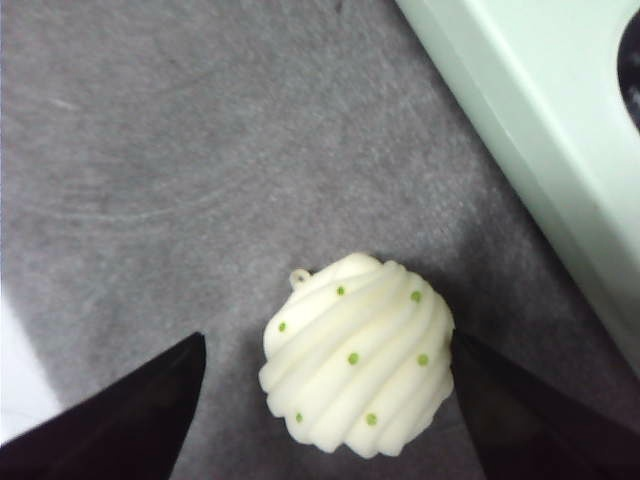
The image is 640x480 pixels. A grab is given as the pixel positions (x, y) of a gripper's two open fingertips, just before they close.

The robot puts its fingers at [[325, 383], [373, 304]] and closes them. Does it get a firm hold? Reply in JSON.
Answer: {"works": false, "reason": "too_narrow"}

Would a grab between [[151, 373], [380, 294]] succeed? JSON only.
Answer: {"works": false, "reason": "finger_hits_object"}

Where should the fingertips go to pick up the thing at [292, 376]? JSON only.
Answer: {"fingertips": [[288, 463], [405, 235]]}

